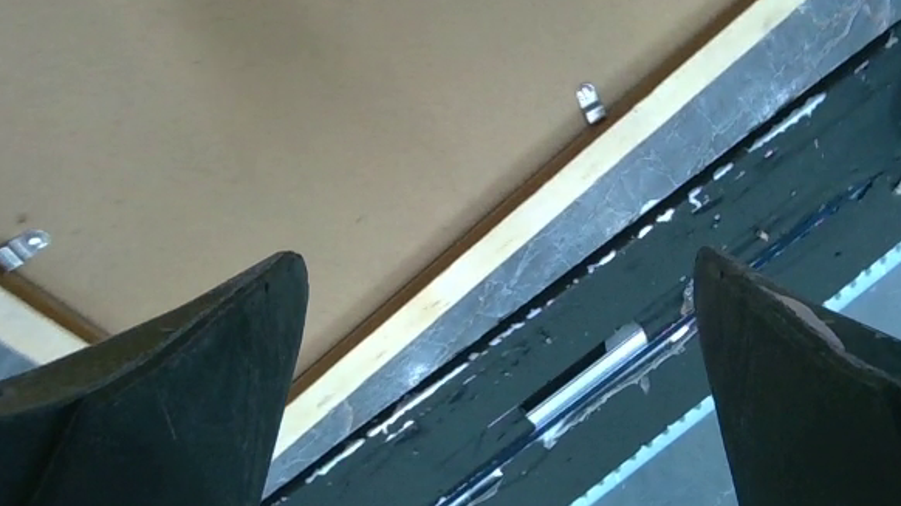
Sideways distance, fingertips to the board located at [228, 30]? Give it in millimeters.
Left 88 millimeters

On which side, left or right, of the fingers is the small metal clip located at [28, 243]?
Left

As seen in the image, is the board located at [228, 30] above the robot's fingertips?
Yes

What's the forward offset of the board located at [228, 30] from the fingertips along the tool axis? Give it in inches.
3.8 inches

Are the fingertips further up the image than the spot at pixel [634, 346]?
Yes

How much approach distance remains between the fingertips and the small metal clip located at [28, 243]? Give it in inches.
1.7 inches

